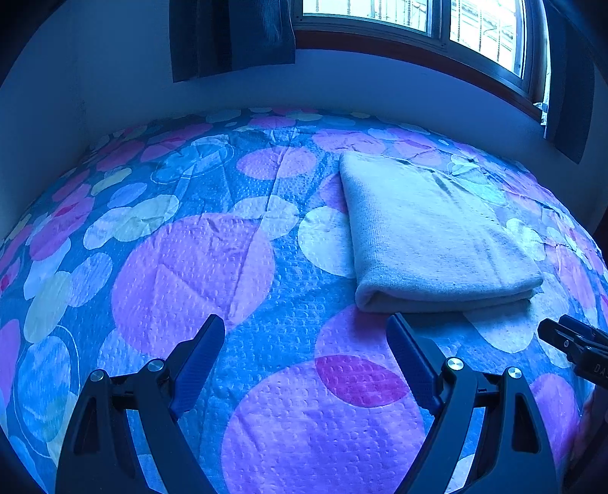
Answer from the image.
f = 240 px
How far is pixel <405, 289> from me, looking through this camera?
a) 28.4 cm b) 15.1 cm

b

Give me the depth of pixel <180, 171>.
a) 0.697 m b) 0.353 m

b

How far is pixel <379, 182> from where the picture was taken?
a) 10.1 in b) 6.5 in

a

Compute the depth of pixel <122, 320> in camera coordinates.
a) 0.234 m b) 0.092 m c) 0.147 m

c

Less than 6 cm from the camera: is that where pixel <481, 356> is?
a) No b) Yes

a

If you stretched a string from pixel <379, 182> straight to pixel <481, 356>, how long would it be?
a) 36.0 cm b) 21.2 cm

b

